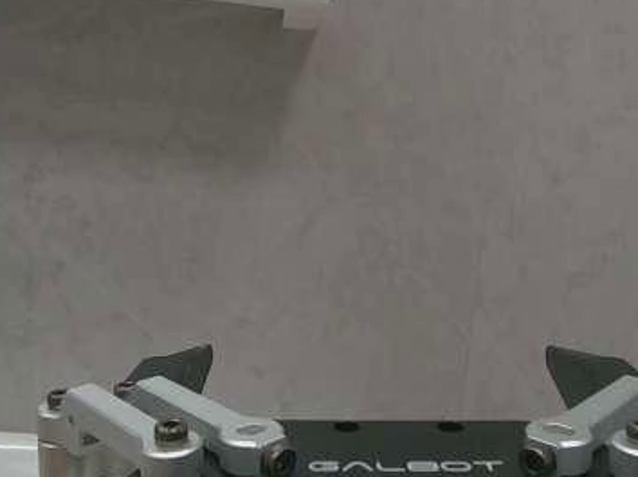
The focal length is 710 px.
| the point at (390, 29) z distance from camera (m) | 0.547 |
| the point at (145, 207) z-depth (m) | 0.568 |
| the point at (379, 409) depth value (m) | 0.606 |
